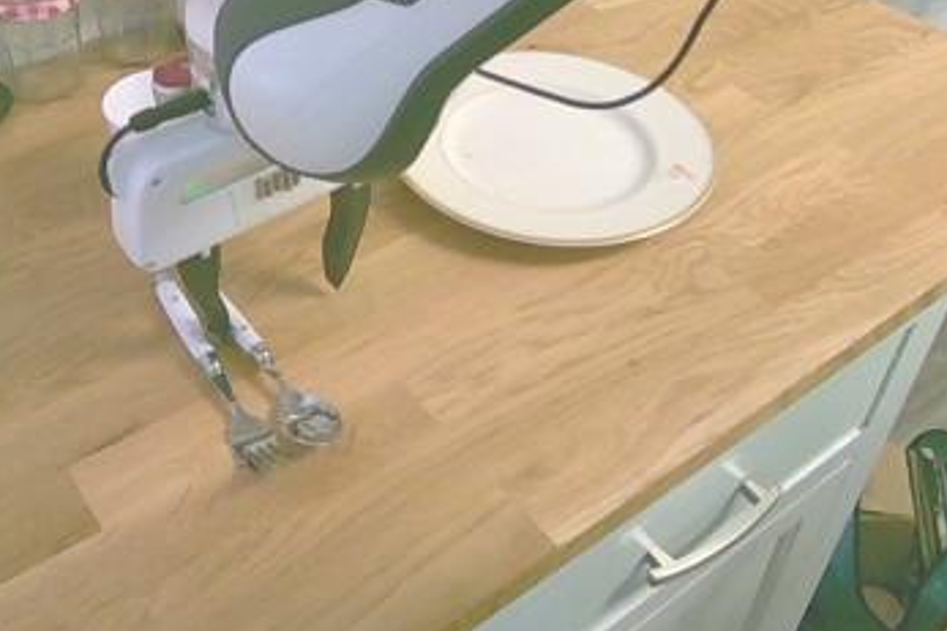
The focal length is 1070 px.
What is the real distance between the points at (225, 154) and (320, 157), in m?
0.164
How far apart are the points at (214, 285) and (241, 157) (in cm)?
9.4
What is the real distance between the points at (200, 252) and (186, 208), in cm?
4.4
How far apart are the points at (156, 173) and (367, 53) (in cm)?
19.9
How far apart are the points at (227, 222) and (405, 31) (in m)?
0.251
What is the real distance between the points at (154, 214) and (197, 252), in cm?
5.5
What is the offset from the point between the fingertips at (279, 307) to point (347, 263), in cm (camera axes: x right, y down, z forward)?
4.5, -2.9, -0.1
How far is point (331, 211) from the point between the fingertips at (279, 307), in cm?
7.7
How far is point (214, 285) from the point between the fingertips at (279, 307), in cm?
7.8
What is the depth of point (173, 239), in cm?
59.0
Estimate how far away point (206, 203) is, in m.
0.590
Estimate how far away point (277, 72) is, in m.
0.409
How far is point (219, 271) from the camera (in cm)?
63.8
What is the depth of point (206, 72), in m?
0.553
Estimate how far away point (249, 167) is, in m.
0.599
